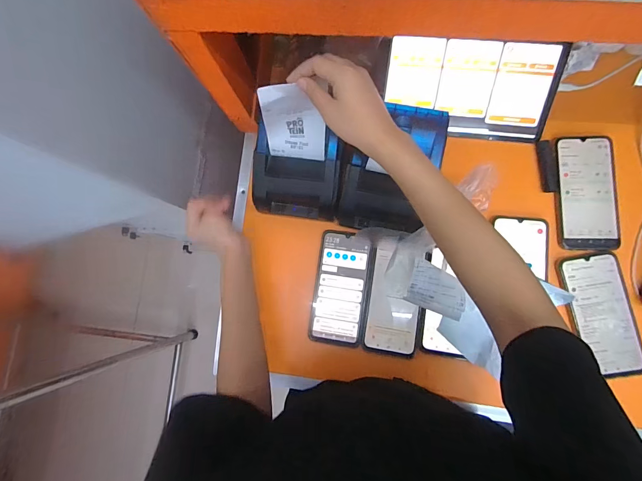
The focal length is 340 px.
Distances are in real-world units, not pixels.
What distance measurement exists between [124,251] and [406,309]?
4.526ft

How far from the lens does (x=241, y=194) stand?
1.851ft

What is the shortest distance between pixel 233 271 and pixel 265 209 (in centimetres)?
11.4

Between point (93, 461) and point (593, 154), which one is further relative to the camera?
point (93, 461)

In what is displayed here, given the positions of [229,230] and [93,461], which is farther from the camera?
[93,461]

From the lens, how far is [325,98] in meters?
0.331

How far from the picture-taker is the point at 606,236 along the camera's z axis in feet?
1.657

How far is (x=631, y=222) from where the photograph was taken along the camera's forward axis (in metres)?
0.516

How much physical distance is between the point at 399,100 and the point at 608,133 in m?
0.337

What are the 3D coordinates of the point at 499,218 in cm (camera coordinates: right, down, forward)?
(27.0, -3.4, 52.6)

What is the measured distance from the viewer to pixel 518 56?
485mm

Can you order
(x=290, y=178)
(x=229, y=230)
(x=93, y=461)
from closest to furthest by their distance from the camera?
(x=229, y=230) → (x=290, y=178) → (x=93, y=461)

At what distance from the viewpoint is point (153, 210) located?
1.035 m

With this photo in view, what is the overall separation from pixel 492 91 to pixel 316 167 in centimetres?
28.6

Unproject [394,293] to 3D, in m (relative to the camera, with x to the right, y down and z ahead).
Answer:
(0.107, 0.079, 0.511)

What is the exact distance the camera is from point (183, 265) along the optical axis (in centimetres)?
158.1

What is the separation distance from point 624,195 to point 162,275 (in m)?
1.566

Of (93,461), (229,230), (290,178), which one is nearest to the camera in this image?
(229,230)

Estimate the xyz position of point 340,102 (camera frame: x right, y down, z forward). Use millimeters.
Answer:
(18, -131, 321)

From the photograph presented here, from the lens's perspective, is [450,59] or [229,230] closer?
[229,230]

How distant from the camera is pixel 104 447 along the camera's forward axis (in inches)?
56.15

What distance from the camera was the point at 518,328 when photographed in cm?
30.5

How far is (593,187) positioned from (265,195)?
0.486 metres
